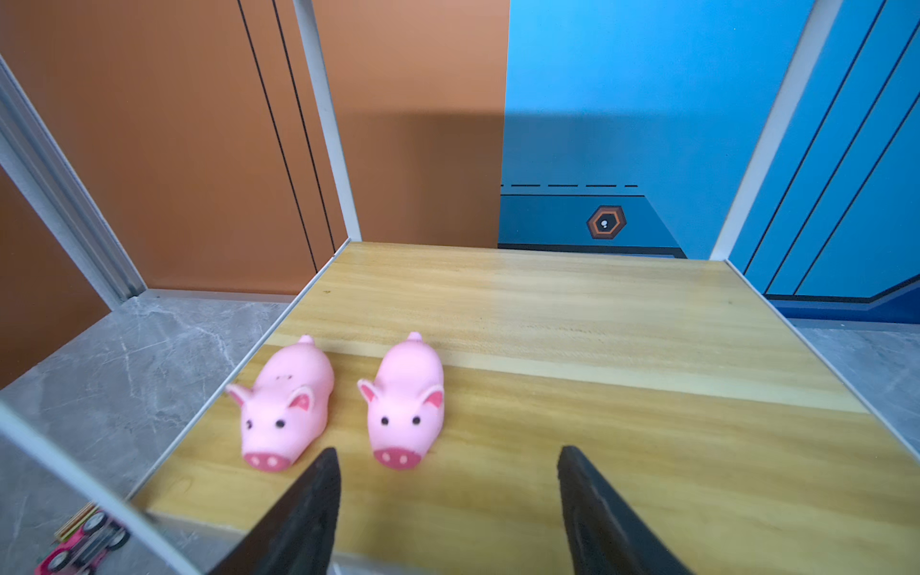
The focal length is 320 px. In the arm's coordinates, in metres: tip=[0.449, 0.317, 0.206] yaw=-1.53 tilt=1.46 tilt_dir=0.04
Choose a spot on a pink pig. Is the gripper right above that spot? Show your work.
Pink pig: at (285, 404)
Going straight down, the gripper lands at: (450, 516)
Error right in the image ≈ -0.059 m
Error up in the image ≈ 0.025 m
Image right, in the arm's axes = (cos(yaw), sin(yaw)) = (cos(-1.53), sin(-1.53)) = (0.041, -0.999)
Image up, in the arm's axes = (-sin(yaw), cos(yaw)) = (0.999, 0.041)
Move = error right × image right + error up × image up = -0.059 × (0.041, -0.999) + 0.025 × (0.999, 0.041) = (0.023, 0.060) m
Goal = tip + move = (0.449, 0.317) + (0.023, 0.060) = (0.472, 0.377) m
Length of the move = √(0.023² + 0.060²) = 0.064 m
Lined up (within 0.02 m)? 0.064 ≥ 0.02, so no
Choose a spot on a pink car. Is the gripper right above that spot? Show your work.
Pink car: at (100, 535)
Going straight down, the gripper lands at: (450, 516)
Error right in the image ≈ -0.264 m
Error up in the image ≈ 0.053 m (measured in the arm's xy plane; from this camera angle, the point appears below the landing spot)
Image right, in the arm's axes = (cos(yaw), sin(yaw)) = (cos(-1.53), sin(-1.53)) = (0.041, -0.999)
Image up, in the arm's axes = (-sin(yaw), cos(yaw)) = (0.999, 0.041)
Move = error right × image right + error up × image up = -0.264 × (0.041, -0.999) + 0.053 × (0.999, 0.041) = (0.042, 0.266) m
Goal = tip + move = (0.449, 0.317) + (0.042, 0.266) = (0.491, 0.583) m
Length of the move = √(0.042² + 0.266²) = 0.269 m
Lined up (within 0.02 m)? 0.269 ≥ 0.02, so no
